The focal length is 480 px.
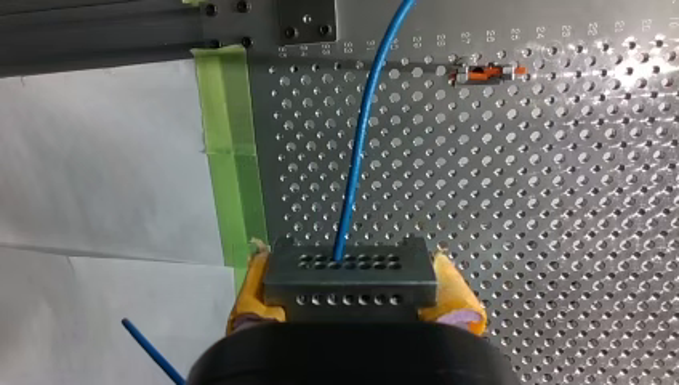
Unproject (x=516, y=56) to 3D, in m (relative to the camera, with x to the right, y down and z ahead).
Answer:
(0.146, -0.124, 0.405)

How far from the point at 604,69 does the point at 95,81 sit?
0.461 m

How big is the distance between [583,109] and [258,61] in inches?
11.25

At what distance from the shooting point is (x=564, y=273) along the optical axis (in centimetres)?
45.4

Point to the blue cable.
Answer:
[361,145]

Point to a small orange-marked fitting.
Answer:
(484, 76)

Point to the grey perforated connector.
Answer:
(349, 270)

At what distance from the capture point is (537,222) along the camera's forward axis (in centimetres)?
44.2

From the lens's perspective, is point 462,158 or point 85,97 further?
point 85,97

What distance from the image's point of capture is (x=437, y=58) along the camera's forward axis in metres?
0.414

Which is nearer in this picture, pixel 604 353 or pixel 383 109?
pixel 383 109

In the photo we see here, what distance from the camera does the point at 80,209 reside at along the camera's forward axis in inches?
20.48

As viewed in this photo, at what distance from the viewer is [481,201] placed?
1.453 feet

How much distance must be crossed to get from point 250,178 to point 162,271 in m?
0.150

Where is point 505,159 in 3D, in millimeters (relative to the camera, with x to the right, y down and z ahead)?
(145, -41, 429)

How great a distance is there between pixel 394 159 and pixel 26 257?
0.435m

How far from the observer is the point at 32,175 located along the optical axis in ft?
1.699

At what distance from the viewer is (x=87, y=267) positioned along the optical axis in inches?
21.19

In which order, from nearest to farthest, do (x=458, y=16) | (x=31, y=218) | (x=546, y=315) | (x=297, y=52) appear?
1. (x=458, y=16)
2. (x=297, y=52)
3. (x=546, y=315)
4. (x=31, y=218)

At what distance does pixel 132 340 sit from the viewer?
1.846ft
